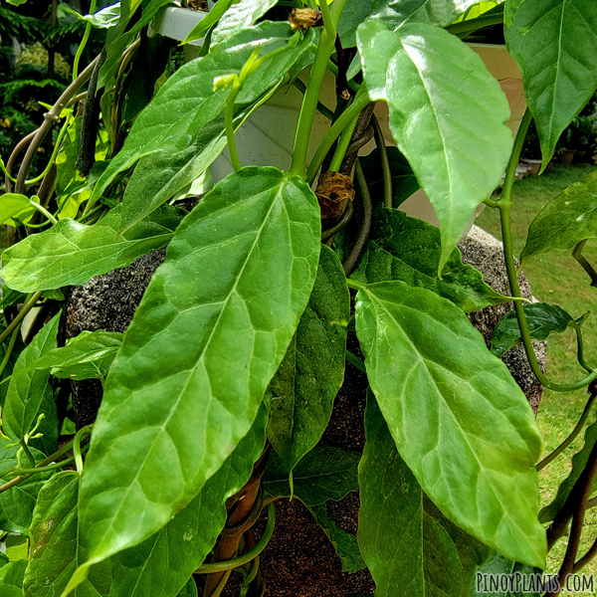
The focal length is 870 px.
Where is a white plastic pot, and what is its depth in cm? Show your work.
Pixel: (287, 108)
Opposite edges: (155, 31), (516, 129)
Size in pixels = sqrt((516 - 155)**2 + (129 - 31)**2) = 374 px
Real size ~ 17.3 cm
Depth = focal length * real size / size in pixels = 870 * 17.3 / 374 = 40.2 cm
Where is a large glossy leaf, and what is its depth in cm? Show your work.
Pixel: (199, 352)
Opposite edges: (83, 573), (289, 176)
Size in pixels = sqrt((289 - 83)**2 + (573 - 176)**2) = 447 px
Real size ~ 13.6 cm
Depth = focal length * real size / size in pixels = 870 * 13.6 / 447 = 26.5 cm
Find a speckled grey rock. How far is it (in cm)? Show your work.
Pixel: (492, 315)
Opposite edges: (474, 226), (535, 413)
Size in pixels = sqrt((535 - 474)**2 + (413 - 226)**2) = 197 px
Real size ~ 10.6 cm
Depth = focal length * real size / size in pixels = 870 * 10.6 / 197 = 46.8 cm
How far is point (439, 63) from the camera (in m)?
0.269
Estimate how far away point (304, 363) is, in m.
0.321
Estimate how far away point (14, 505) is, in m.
0.407
